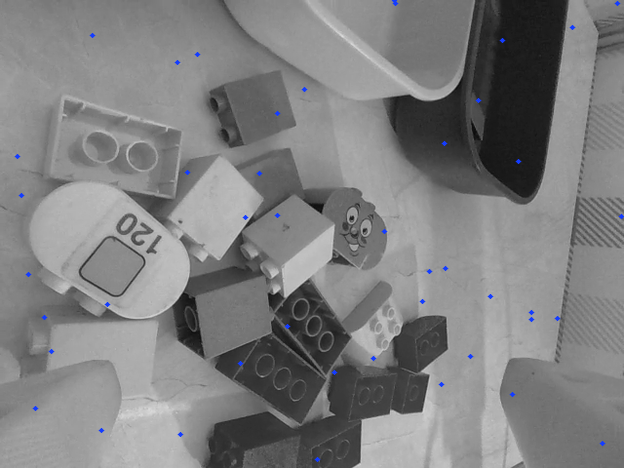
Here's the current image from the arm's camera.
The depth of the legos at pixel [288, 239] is 196 mm.
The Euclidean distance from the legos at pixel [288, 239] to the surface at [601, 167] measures 737 mm.
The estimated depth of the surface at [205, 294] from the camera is 173 mm.
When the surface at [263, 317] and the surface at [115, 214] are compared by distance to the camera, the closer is the surface at [115, 214].
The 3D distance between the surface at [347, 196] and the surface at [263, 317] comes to 87 mm.
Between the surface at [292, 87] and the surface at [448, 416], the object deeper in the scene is the surface at [448, 416].
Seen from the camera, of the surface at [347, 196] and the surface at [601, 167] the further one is the surface at [601, 167].
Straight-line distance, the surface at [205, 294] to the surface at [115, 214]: 52 mm.
